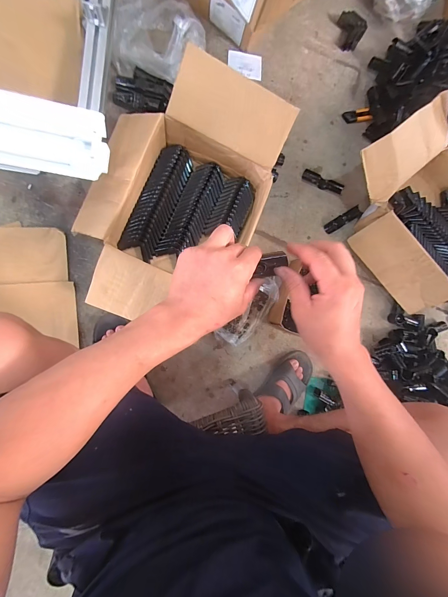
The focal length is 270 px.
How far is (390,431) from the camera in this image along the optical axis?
299 mm

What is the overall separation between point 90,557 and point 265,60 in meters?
1.148

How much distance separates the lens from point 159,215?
676 millimetres

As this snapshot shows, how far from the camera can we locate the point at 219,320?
29.9 cm

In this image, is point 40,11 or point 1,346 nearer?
point 1,346

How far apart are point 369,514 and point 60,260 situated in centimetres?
78.7

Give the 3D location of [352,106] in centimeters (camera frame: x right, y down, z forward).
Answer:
(38.8, -58.1, 80.8)

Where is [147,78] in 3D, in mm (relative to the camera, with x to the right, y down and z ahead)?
(-199, -571, 693)

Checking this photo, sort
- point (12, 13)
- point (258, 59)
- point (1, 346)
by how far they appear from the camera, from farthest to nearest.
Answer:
point (258, 59)
point (12, 13)
point (1, 346)

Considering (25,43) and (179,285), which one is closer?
(179,285)

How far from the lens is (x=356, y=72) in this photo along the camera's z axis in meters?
0.826

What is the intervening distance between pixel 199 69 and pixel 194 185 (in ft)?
0.762

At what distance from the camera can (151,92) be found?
688 millimetres

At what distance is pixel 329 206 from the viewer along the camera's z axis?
793 millimetres

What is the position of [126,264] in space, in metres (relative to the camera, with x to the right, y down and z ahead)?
(-0.207, -0.073, 0.566)

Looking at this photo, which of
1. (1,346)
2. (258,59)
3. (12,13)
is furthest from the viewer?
(258,59)

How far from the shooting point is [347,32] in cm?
81.1

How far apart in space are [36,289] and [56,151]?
1.060 ft

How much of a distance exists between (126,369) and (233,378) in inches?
20.17

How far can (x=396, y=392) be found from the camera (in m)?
0.737

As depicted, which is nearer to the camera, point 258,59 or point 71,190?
point 71,190

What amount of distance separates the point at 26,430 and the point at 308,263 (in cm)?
32.4

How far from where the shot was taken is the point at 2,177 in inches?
25.30
